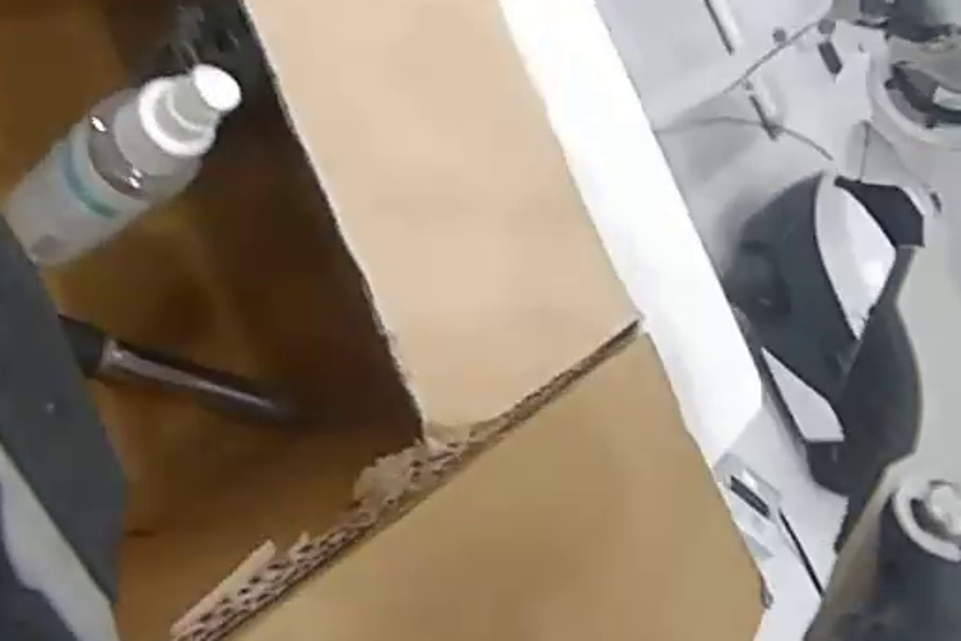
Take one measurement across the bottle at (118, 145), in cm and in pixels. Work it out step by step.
Real size ~ 3.7 cm
Endpoints: (94, 108), (157, 205)
Size in pixels = sqrt((157 - 94)**2 + (205 - 108)**2) = 116 px
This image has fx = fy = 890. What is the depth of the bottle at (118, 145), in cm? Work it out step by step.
Depth = focal length * real size / size in pixels = 890 * 3.7 / 116 = 28.4 cm
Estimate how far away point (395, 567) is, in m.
0.24
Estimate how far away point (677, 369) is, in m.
0.66
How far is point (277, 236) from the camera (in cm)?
38.1
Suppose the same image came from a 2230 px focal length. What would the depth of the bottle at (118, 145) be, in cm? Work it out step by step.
Depth = focal length * real size / size in pixels = 2230 * 3.7 / 116 = 71.1 cm
